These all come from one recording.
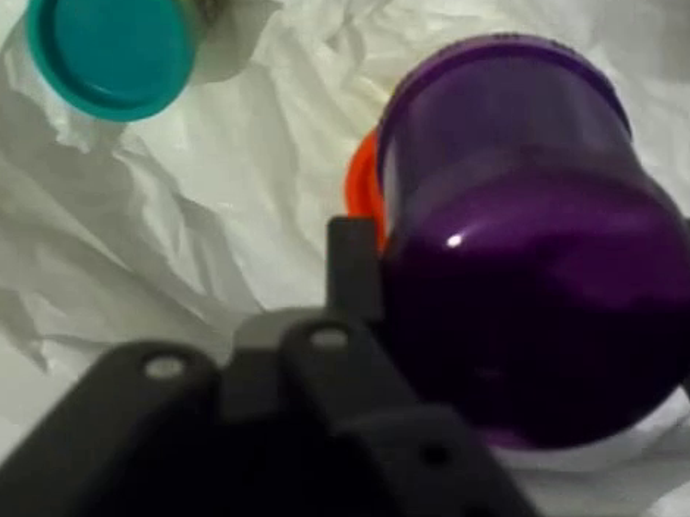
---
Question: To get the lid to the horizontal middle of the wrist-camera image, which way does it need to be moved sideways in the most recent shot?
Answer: right

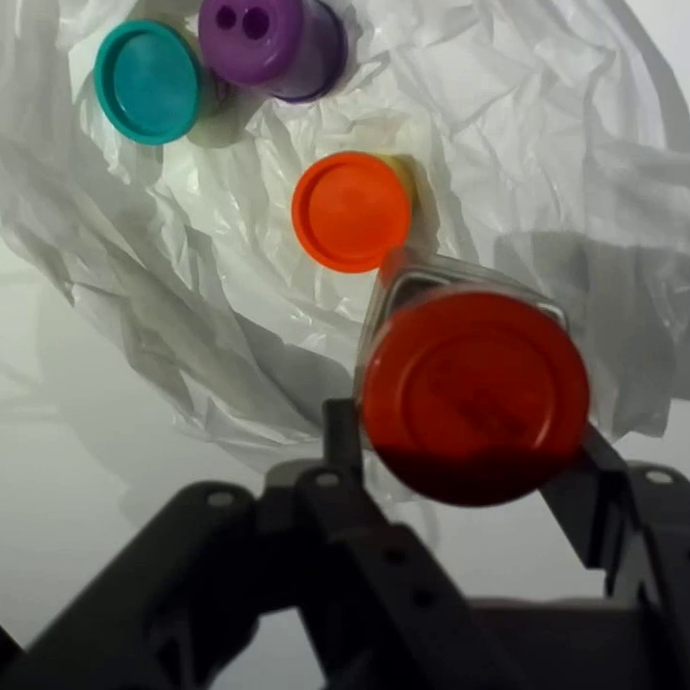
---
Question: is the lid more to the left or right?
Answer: right

